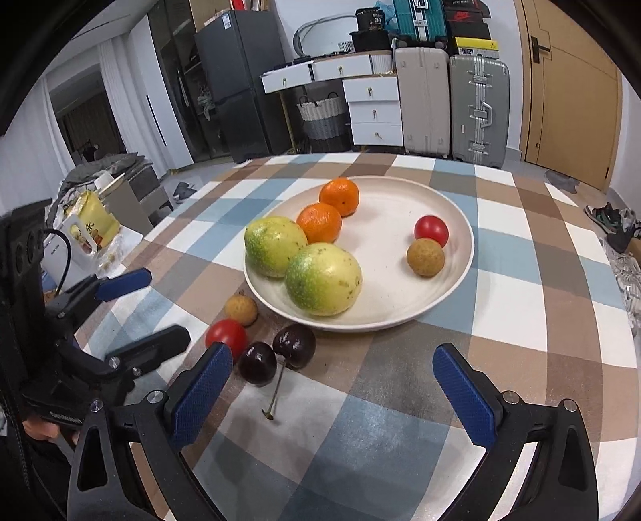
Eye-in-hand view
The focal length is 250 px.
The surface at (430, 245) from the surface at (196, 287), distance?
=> 22.2 cm.
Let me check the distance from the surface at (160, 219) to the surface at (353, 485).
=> 205.2 cm.
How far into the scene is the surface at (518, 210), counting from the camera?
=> 22.5 cm.
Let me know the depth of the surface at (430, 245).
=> 16.7 cm.
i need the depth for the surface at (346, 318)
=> 16.6 cm.
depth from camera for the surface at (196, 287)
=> 22.7 cm.
